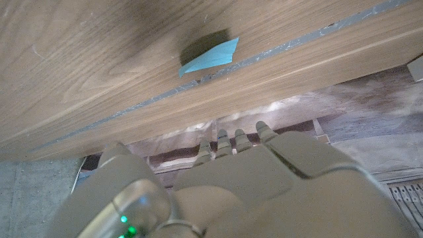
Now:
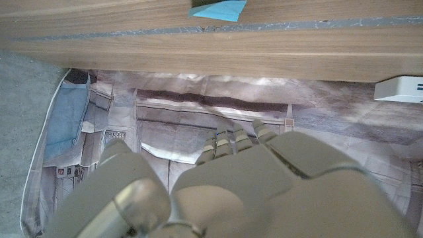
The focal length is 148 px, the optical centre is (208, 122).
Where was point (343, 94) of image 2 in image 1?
[373, 89]
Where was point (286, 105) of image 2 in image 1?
[310, 122]
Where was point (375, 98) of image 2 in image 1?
[416, 79]
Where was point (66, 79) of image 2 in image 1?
[83, 168]
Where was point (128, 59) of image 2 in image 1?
[135, 132]
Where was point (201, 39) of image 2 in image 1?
[199, 91]
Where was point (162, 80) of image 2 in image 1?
[171, 139]
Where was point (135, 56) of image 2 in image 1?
[140, 127]
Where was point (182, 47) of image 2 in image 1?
[182, 104]
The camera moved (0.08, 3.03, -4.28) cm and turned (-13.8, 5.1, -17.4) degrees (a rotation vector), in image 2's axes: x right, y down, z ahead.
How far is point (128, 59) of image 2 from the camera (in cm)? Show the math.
In image 1: (135, 132)
Lens distortion: small, but non-square pixels can throw off triangulation
Depth by eye ~ 51.1 cm
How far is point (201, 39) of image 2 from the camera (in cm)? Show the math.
In image 1: (199, 91)
Lens distortion: small, but non-square pixels can throw off triangulation
Depth by eye ~ 32.4 cm
